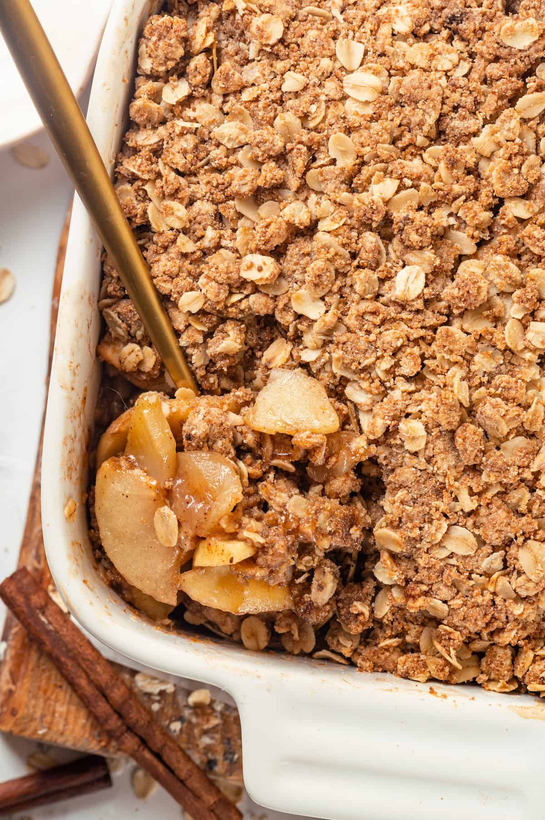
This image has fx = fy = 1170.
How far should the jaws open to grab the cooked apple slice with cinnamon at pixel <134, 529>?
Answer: 2.7 centimeters.
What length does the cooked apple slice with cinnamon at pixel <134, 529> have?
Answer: 5.6 centimeters.
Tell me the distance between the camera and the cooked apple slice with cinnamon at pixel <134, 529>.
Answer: 42.3 centimeters.
